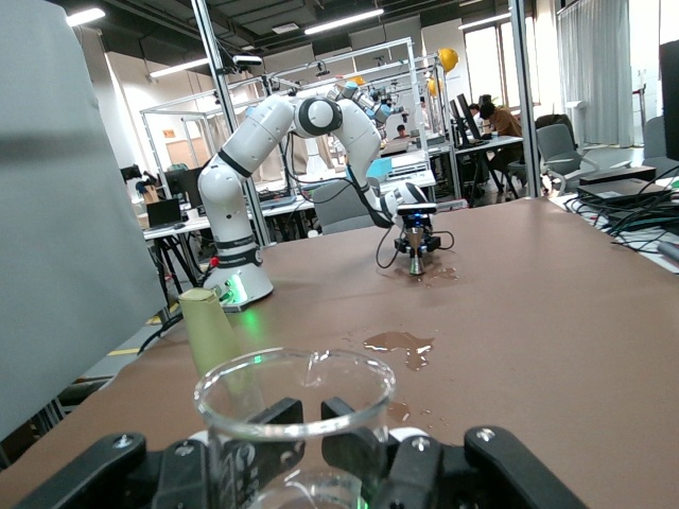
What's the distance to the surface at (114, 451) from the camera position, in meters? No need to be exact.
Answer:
Depth: 0.10 meters.
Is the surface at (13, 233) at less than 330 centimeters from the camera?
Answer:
Yes.
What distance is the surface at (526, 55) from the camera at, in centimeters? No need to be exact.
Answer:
It's roughly 149 centimeters from the lens.
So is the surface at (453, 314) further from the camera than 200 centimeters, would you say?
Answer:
No.
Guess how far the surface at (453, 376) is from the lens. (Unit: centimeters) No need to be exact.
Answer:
I'd estimate 66 centimeters.
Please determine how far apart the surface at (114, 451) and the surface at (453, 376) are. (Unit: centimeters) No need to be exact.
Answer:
I get 63 centimeters.
